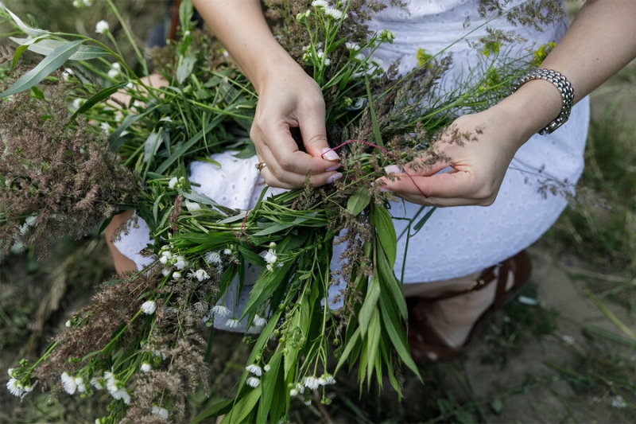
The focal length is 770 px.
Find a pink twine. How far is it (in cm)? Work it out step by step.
Pixel: (382, 150)
Edge pixels: (343, 142), (428, 196)
Span in the image = sqrt((428 - 343)^2 + (196 - 142)^2) = 101 px
Actual span ≈ 9.3 cm
Distance = focal length * actual span / span in the image = 770 * 9.3 / 101 = 70.9 cm
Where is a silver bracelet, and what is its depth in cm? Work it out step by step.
Pixel: (562, 90)
Edge pixels: (540, 69), (564, 122)
Span in the image = sqrt((564 - 540)^2 + (122 - 69)^2) = 58 px
Actual span ≈ 6.0 cm
Distance = focal length * actual span / span in the image = 770 * 6.0 / 58 = 79.7 cm
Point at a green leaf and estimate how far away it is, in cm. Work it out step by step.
Pixel: (56, 44)
Edge pixels: (9, 37), (110, 53)
Span in the image = sqrt((110 - 9)^2 + (53 - 37)^2) = 102 px
Actual span ≈ 9.8 cm
Distance = focal length * actual span / span in the image = 770 * 9.8 / 102 = 74.0 cm
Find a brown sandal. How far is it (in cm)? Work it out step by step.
Pixel: (432, 338)
Edge pixels: (411, 349), (529, 262)
Span in the image = sqrt((529 - 411)^2 + (349 - 262)^2) = 147 px
Actual span ≈ 21.2 cm
Distance = focal length * actual span / span in the image = 770 * 21.2 / 147 = 111.0 cm
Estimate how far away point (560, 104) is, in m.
0.798
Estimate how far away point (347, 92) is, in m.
0.813
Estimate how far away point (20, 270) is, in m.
1.260
